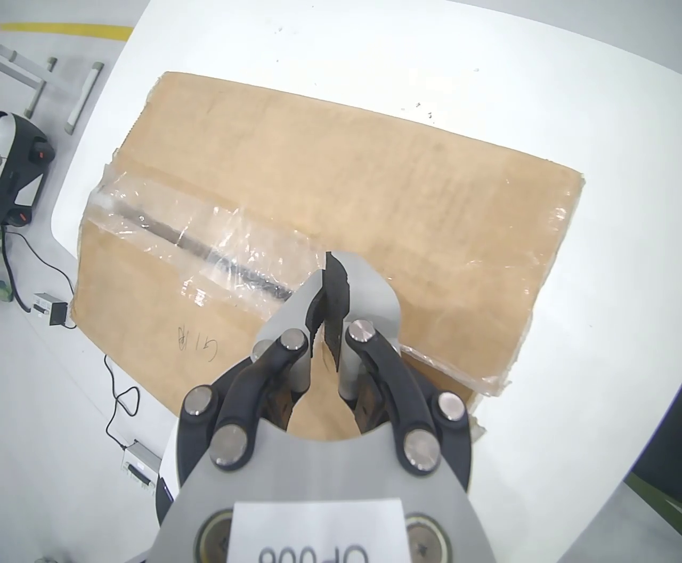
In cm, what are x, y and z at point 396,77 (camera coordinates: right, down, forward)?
(8.1, -24.7, 31.3)

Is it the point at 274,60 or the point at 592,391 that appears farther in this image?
the point at 274,60

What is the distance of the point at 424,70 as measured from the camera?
11.92 inches

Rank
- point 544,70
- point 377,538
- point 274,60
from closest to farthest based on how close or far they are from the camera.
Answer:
point 377,538 < point 544,70 < point 274,60

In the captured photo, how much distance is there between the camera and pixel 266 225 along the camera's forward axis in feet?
0.532

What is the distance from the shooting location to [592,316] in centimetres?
23.6

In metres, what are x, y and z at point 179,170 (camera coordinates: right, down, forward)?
(-0.115, -0.076, 0.188)

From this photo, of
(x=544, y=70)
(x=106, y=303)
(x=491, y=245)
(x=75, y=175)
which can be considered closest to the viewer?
(x=491, y=245)

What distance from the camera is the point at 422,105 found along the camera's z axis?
11.87 inches

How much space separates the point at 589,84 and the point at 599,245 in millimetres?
181

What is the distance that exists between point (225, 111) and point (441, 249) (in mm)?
177

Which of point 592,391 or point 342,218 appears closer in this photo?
point 342,218

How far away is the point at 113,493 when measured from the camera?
3.865 ft

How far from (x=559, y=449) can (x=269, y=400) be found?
335 millimetres

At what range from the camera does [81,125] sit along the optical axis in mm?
1367

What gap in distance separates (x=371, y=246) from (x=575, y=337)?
0.258 meters

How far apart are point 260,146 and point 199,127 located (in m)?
0.060

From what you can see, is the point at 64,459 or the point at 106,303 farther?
the point at 64,459

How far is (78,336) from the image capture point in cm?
130.1

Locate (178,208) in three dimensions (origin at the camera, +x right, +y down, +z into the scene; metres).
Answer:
(-0.114, -0.047, 0.186)

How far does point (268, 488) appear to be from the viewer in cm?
5.0

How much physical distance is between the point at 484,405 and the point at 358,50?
0.465 m

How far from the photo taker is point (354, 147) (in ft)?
0.492
